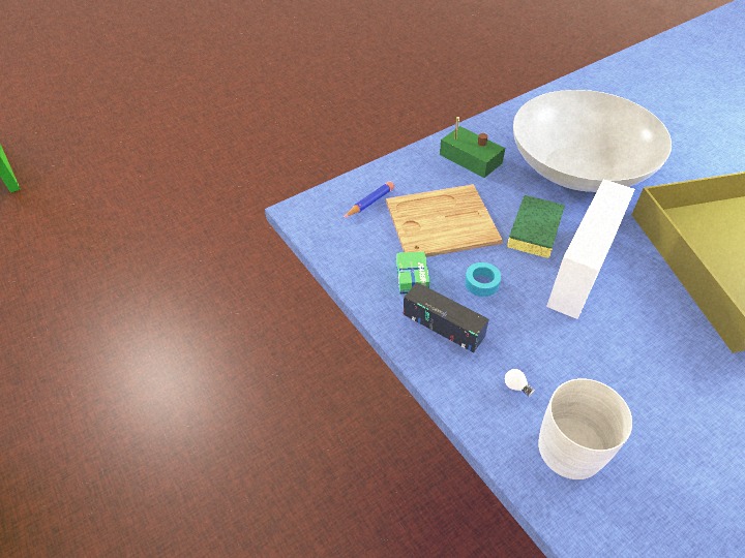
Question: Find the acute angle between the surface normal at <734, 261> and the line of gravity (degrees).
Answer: 0°

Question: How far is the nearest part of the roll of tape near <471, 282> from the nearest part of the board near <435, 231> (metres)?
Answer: 0.045 metres

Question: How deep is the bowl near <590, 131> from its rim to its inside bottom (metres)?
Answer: 0.074 metres

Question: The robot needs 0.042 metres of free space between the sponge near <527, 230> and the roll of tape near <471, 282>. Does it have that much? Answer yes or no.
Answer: yes

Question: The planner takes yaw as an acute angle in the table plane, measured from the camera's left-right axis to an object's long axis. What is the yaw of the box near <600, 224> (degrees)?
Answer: 59°

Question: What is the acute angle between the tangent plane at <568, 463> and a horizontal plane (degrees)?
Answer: 87°

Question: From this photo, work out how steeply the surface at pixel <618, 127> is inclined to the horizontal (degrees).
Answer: 45°

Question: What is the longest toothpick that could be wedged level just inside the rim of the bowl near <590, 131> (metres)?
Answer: 0.250 metres

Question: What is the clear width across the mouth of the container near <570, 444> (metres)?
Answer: 0.082 metres

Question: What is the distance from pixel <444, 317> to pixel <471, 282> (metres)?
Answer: 0.094 metres

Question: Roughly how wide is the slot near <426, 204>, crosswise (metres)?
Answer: 0.034 metres

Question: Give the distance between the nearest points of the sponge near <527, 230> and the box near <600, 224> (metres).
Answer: 0.029 metres

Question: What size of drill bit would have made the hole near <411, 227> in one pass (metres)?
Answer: 0.030 metres

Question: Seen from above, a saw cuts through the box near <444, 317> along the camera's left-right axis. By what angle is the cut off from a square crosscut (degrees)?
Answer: 53°

